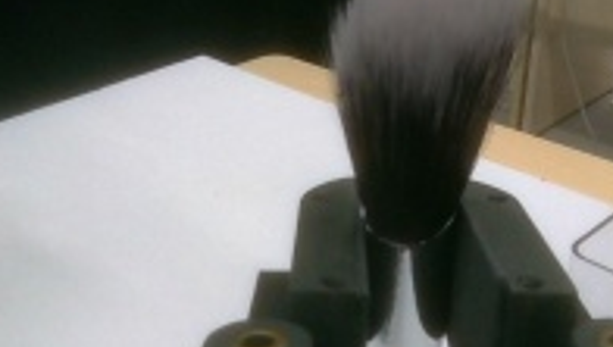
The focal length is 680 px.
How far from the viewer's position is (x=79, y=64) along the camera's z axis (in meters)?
1.100

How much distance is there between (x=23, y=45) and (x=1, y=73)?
5.5cm

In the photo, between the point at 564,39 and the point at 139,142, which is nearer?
the point at 139,142

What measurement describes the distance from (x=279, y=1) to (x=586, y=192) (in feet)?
3.924

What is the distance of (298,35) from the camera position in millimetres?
1591

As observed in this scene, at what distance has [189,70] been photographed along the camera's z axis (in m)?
0.669

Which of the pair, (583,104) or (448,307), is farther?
(583,104)

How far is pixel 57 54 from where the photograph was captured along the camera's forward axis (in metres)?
1.051

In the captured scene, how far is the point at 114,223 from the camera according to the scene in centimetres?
44.3

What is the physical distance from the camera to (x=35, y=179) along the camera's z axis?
1.626 ft

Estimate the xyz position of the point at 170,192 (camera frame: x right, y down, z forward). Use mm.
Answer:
(-93, 13, 474)

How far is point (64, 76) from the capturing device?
1072 millimetres

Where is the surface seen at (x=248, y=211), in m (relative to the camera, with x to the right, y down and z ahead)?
(-0.037, 0.025, 0.449)

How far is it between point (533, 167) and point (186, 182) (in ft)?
0.854

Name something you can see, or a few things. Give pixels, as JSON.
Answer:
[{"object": "makeup brush", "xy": [414, 220]}]

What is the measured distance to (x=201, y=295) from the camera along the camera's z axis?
374 millimetres

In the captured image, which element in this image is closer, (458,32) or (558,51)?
(458,32)

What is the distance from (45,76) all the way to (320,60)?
0.704 m
